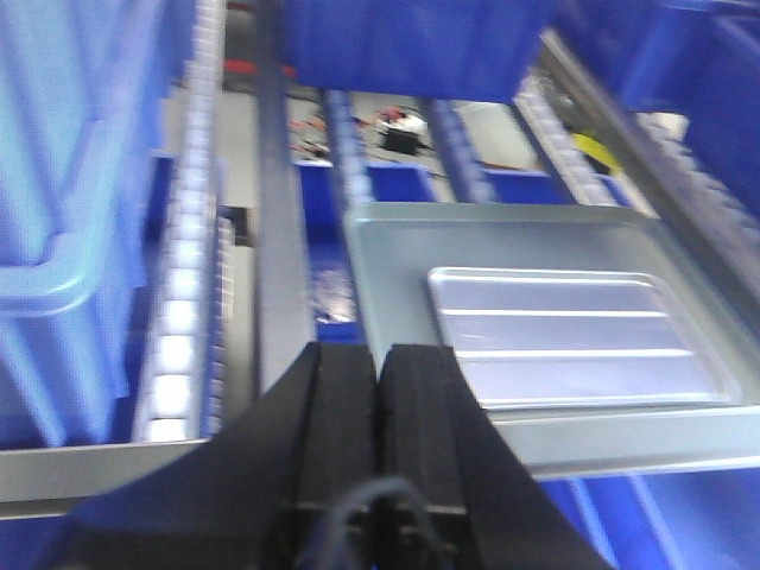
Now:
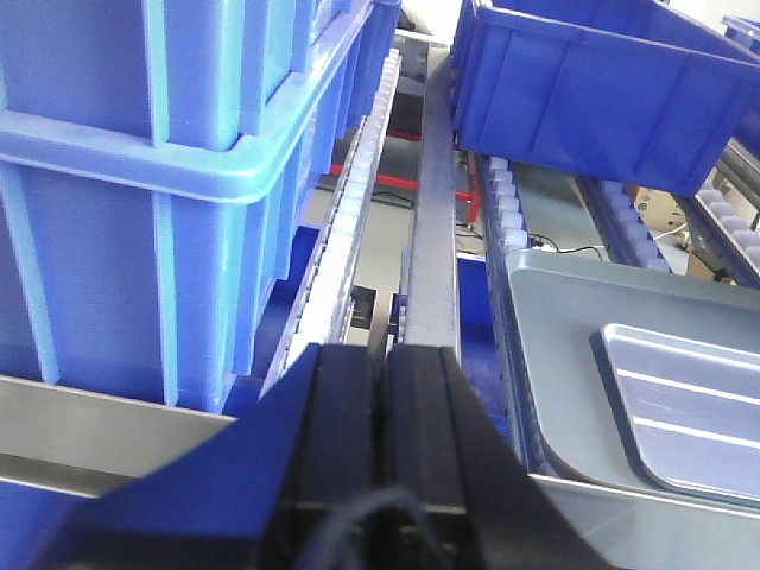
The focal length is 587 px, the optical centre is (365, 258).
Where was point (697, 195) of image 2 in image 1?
[515, 99]
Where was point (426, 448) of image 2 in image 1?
on the gripper
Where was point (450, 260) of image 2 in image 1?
[298, 225]
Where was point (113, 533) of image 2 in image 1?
on the gripper
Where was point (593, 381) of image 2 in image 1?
[426, 323]
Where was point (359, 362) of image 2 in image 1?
on the gripper
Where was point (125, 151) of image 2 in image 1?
out of view
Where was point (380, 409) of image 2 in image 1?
on the gripper
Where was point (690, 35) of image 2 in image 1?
out of view
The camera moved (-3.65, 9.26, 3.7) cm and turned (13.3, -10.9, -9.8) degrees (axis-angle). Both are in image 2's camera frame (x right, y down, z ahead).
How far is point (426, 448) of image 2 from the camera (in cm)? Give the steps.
Same point in image 1: it moves with the camera, so can't triangulate
Depth ≈ 8.2 cm
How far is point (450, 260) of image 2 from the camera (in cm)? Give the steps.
Same point in image 1: (298, 225)
Lens distortion: small
Corrected for the turn = (298, 225) rotated by (-13.3, 10.9, 9.8) degrees = (405, 361)
Disparity in y = 361 - 260 = 101 px
Pixels from centre = 361 - 258 = 103 px
Depth = (focal length * move down - pixels from centre * move ahead) / disparity = (587 * 9.26 - 103 * 3.7) / 101 = (5435.62 - 381.1) / 101 = 5054.52 / 101 = 50.0 cm
